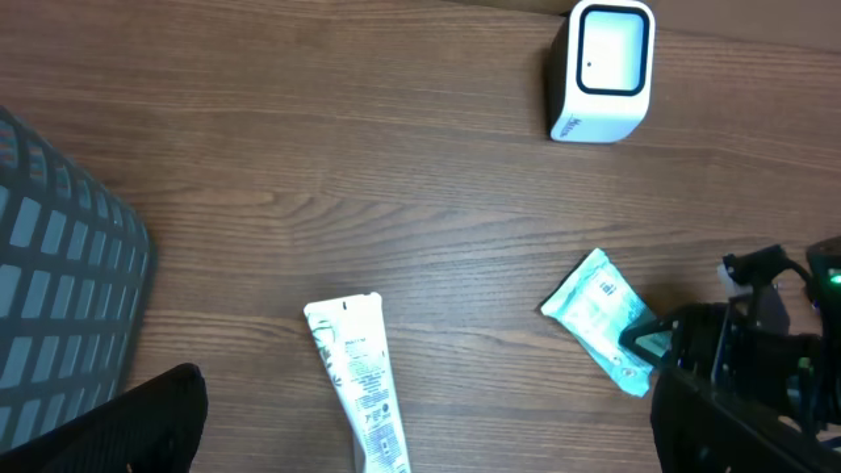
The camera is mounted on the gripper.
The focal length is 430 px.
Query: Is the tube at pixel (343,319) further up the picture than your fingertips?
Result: Yes.
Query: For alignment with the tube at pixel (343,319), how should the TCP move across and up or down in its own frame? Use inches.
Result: Left by 2.8 in, down by 6.4 in.
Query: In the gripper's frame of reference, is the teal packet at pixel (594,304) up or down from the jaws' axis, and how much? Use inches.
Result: Down by 6.9 in.
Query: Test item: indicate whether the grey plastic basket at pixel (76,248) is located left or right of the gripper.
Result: Left.
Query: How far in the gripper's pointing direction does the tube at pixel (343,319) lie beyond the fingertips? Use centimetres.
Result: 24.2 cm.
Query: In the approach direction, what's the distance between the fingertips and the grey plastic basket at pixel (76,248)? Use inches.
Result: 6.5 in.
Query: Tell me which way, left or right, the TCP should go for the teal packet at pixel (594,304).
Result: Right.
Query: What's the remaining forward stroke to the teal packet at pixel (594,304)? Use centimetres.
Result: 28.5 cm.
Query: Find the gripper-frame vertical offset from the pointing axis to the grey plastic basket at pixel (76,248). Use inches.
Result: Down by 2.0 in.
